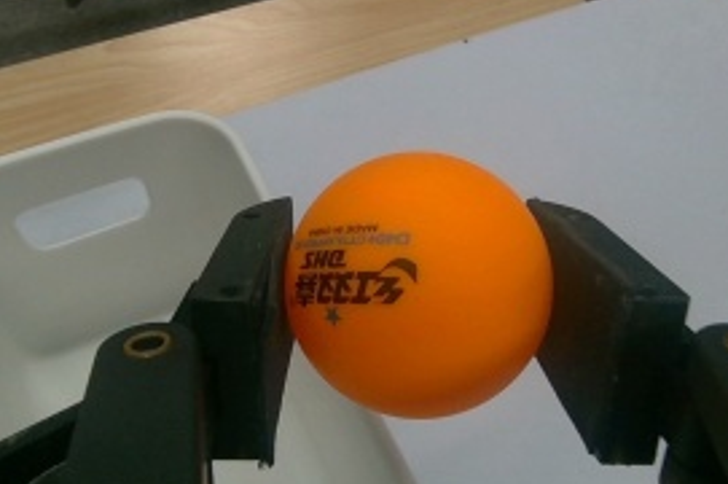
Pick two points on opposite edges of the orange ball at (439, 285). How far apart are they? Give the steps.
Real size ~ 4.1 cm
Endpoints: (286, 285), (552, 285)
Size in pixels = 552 - 286 = 266 px
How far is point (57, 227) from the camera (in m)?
0.26
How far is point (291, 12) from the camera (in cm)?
38.3
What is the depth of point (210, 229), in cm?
21.8
